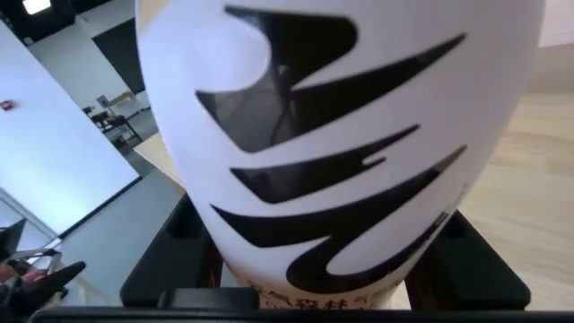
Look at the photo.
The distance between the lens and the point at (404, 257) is 0.071 m.
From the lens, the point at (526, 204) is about 0.270 m away.
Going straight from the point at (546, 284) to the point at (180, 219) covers 0.260 m.
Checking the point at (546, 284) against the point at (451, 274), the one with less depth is the point at (451, 274).
